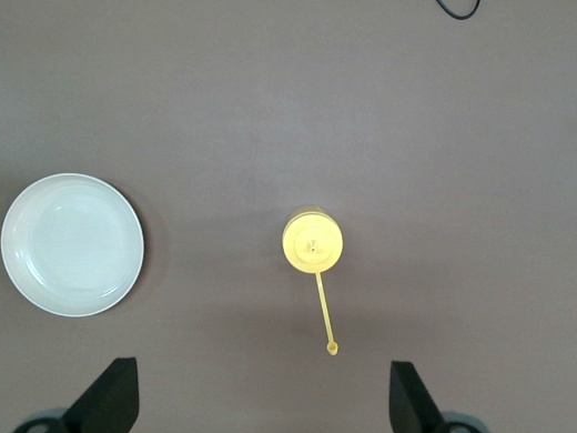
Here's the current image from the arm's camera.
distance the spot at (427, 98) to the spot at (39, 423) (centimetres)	58.1
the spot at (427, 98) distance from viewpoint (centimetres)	58.6
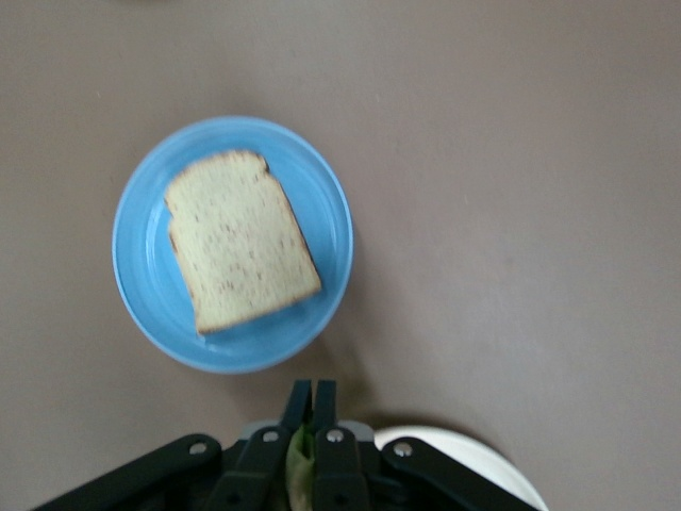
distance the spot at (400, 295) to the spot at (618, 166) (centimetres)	19.0
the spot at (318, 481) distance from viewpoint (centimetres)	9.3
